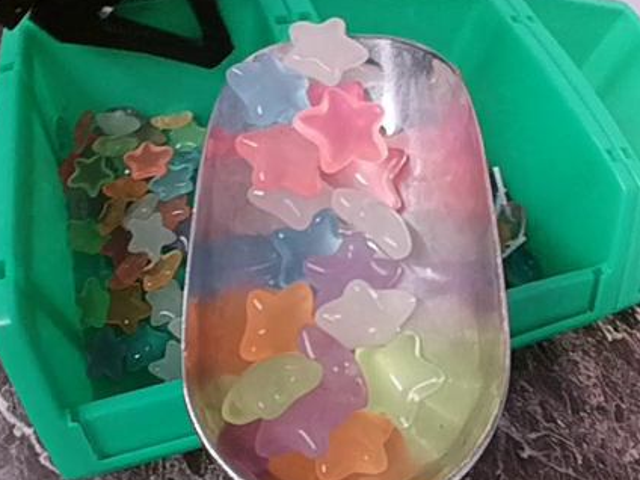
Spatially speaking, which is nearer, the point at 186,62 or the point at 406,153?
the point at 406,153

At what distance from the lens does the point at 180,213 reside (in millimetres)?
224

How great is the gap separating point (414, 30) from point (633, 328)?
204 millimetres

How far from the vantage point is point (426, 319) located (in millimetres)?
92

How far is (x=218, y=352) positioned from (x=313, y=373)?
0.056 feet

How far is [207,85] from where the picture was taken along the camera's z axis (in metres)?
0.246

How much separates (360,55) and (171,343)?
138 mm

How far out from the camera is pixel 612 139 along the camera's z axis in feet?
0.659

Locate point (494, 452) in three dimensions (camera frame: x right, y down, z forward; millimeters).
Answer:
(78, 94, 208)

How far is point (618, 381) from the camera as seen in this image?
0.235 meters

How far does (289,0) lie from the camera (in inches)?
8.17

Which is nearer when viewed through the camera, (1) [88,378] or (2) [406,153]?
(2) [406,153]

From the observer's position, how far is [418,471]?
0.261ft

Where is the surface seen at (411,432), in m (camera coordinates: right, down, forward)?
(0.016, 0.033, 0.084)

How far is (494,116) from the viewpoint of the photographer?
0.858 feet

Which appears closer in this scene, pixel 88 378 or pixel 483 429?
pixel 483 429

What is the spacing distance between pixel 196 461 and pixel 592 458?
0.602 ft

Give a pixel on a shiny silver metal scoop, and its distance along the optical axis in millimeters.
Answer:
[452, 89], 108 millimeters
